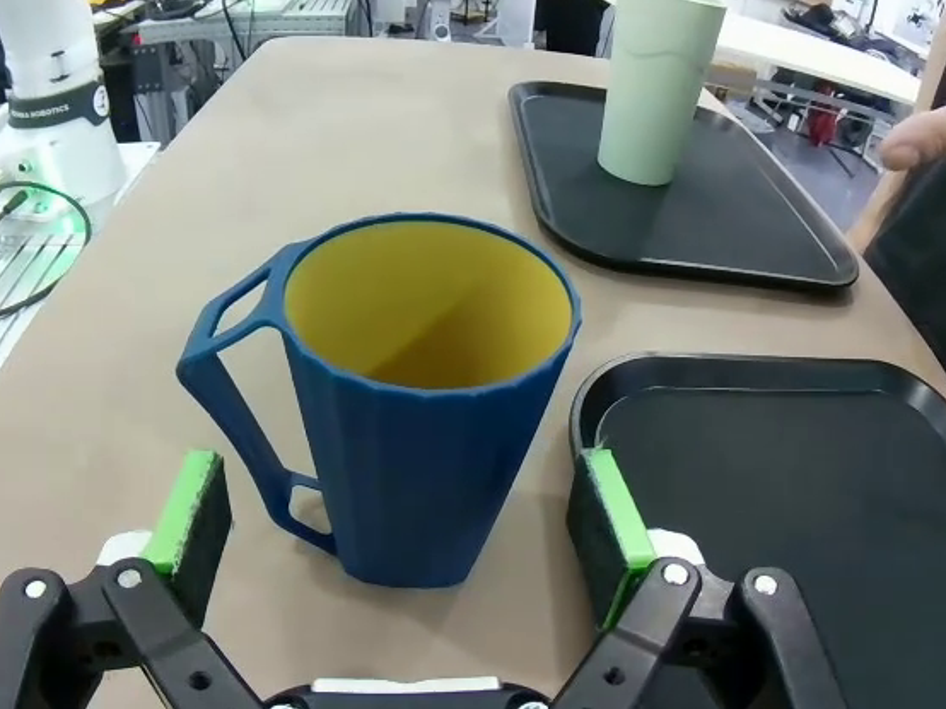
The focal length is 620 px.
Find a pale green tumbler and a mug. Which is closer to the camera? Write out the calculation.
Pale green tumbler: pixel (668, 23), depth ≈ 37.5 cm
Mug: pixel (429, 325), depth ≈ 20.3 cm
Comparison: 20.3 < 37.5
Answer: mug
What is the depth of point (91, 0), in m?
1.460
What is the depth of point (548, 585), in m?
0.212
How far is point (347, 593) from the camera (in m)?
0.207
